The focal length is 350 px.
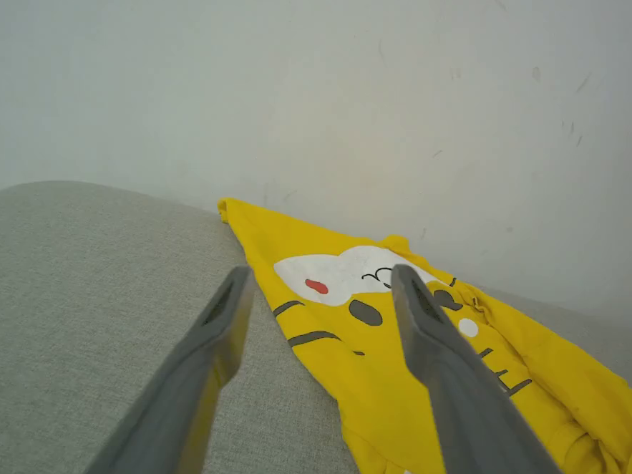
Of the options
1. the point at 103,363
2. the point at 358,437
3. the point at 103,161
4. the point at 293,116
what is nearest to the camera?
the point at 358,437

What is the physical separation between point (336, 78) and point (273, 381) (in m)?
0.38

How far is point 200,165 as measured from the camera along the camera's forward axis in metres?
0.55

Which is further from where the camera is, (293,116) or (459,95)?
(293,116)

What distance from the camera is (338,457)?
200 mm

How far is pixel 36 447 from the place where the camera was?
0.18 meters

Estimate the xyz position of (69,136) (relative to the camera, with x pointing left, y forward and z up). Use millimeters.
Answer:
(384, 554, 157)

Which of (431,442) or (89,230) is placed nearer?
(431,442)

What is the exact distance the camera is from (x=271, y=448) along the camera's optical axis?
19.8 centimetres

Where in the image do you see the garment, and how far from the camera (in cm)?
[381, 377], 24.7 cm

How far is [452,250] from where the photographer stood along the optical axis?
0.55 metres

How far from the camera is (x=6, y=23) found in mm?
481

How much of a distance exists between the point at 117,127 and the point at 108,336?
16.09 inches

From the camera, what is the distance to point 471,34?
409 millimetres

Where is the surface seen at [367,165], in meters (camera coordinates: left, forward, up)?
(-0.074, 0.509, 0.104)

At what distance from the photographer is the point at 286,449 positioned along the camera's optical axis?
0.20 m

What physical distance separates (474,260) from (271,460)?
18.35 inches

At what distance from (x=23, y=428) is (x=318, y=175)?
422 millimetres
